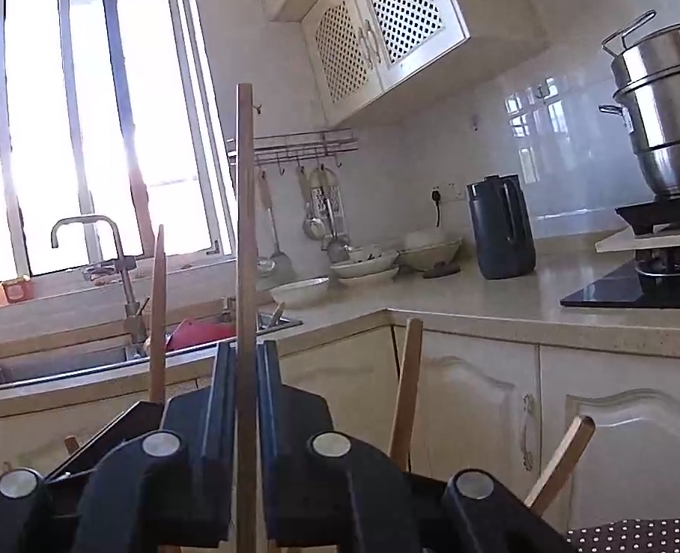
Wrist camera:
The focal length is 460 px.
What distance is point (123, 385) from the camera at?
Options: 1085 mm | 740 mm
740 mm
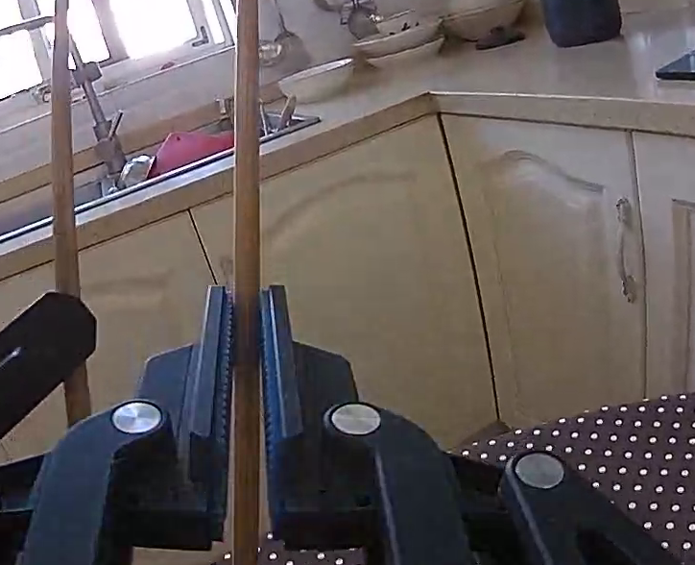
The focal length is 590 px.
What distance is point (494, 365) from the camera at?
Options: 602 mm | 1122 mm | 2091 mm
1122 mm
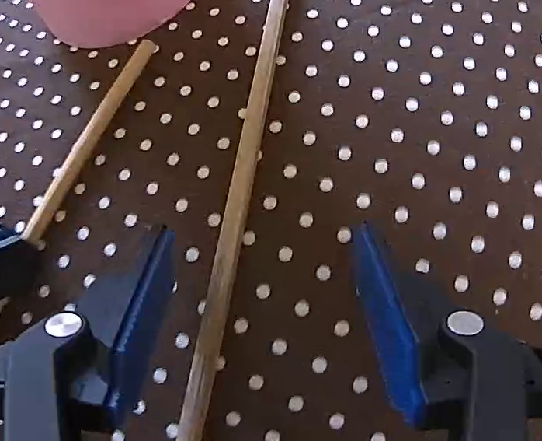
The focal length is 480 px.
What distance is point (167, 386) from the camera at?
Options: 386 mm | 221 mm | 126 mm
126 mm
